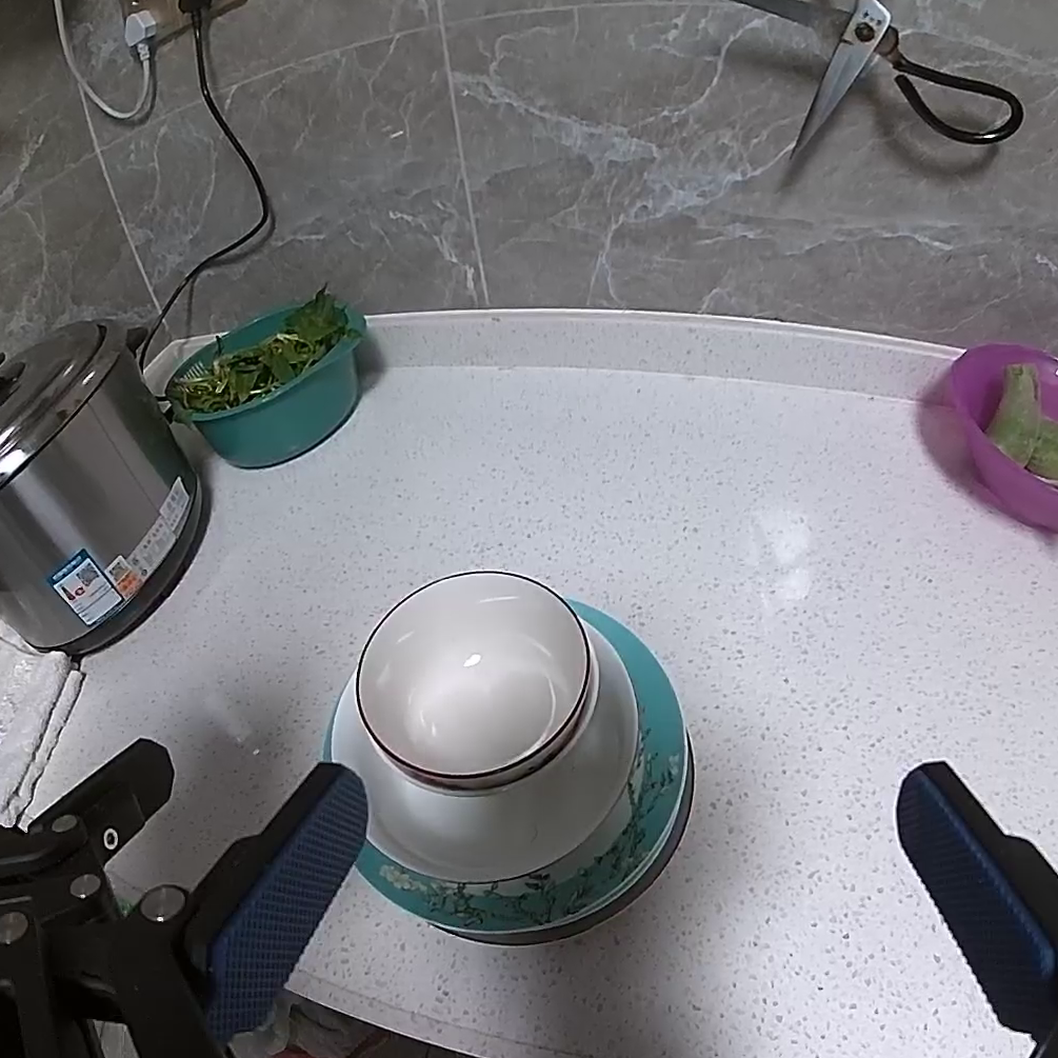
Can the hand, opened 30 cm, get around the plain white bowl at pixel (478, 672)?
Yep
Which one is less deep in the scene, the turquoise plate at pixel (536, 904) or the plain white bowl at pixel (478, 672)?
turquoise plate
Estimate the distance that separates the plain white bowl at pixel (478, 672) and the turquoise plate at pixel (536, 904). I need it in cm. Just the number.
12.4
